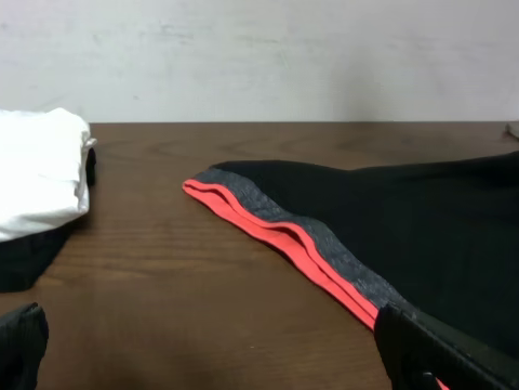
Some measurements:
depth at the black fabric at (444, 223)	41.9 cm
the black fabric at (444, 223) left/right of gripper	right
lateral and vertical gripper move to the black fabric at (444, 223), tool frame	right: 27.9 cm, then down: 14.2 cm
